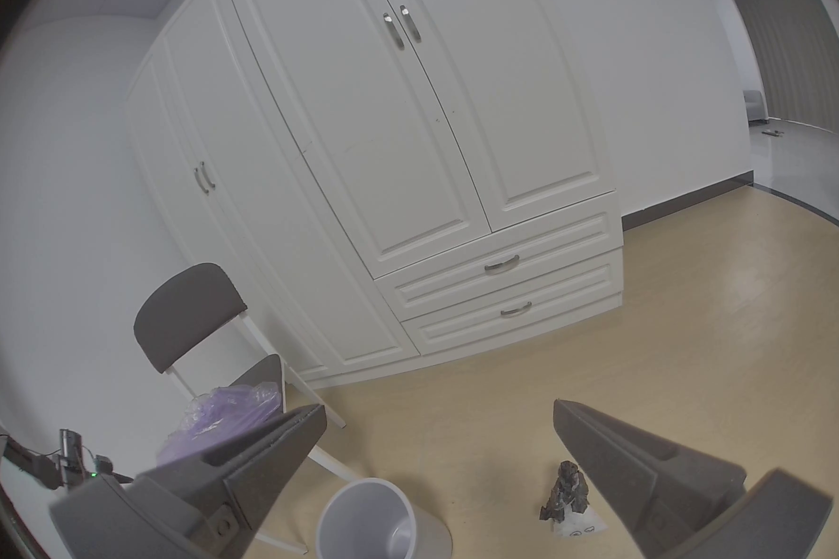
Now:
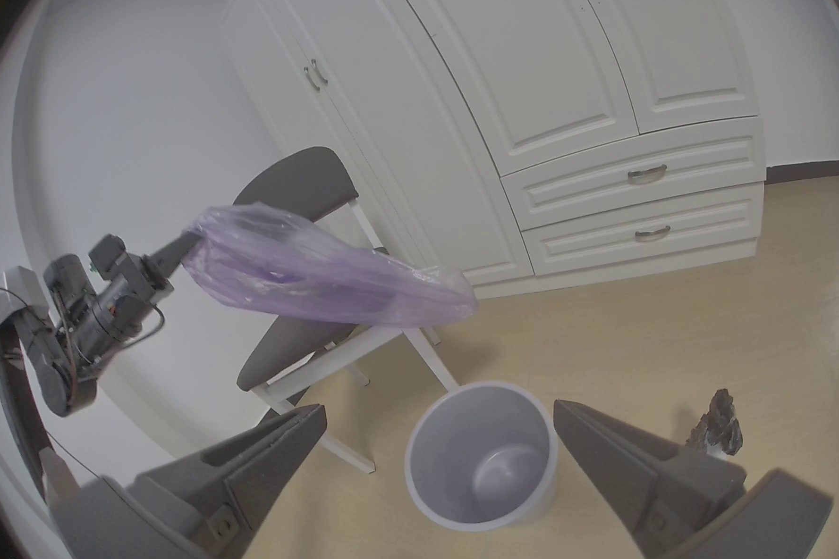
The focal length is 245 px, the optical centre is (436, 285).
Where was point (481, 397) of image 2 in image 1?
[367, 490]
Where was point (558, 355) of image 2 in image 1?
[445, 429]
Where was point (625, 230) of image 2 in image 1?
[491, 311]
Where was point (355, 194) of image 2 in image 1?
[244, 307]
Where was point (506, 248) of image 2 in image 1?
[390, 336]
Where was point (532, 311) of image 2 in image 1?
[423, 387]
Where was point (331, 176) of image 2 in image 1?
[218, 293]
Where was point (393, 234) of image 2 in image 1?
[290, 329]
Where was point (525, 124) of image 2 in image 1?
[389, 234]
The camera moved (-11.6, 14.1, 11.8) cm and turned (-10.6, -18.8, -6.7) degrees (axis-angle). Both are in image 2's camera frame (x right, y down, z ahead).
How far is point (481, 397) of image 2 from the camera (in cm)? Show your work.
Match in image 1: (367, 490)
Lens distortion: too large to triangulate
Estimated depth ≈ 40.1 cm
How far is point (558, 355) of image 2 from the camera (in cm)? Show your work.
Match in image 1: (445, 429)
Lens distortion: too large to triangulate
Estimated depth ≈ 62.5 cm
